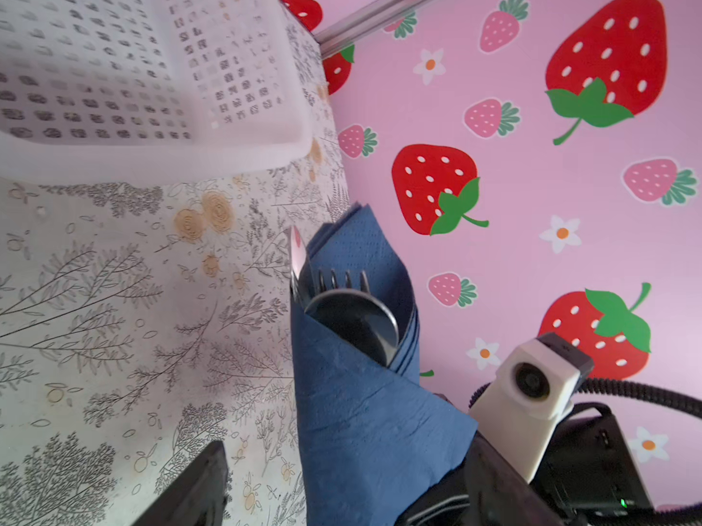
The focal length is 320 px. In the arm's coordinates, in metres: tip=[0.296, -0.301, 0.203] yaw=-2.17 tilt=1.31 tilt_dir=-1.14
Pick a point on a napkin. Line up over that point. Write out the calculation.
Napkin: pixel (350, 419)
Where the gripper would land: (19, 465)
Offset right in the image: about 0.025 m
Offset up in the image: about 0.012 m
Image right, in the arm's axes = (cos(yaw), sin(yaw)) = (cos(-2.17), sin(-2.17)) = (-0.564, -0.826)
Image up, in the arm's axes = (-sin(yaw), cos(yaw)) = (0.826, -0.564)
Move = offset right * image right + offset up * image up = 0.025 * (-0.564, -0.826) + 0.012 * (0.826, -0.564) = (-0.004, -0.027) m
Target = tip + move = (0.296, -0.301) + (-0.004, -0.027) = (0.292, -0.328) m
Distance to move = sqrt((-0.004)^2 + (-0.027)^2) = 0.027 m
Lined up before the move (within 0.02 m)? 0.027 >= 0.02, so no
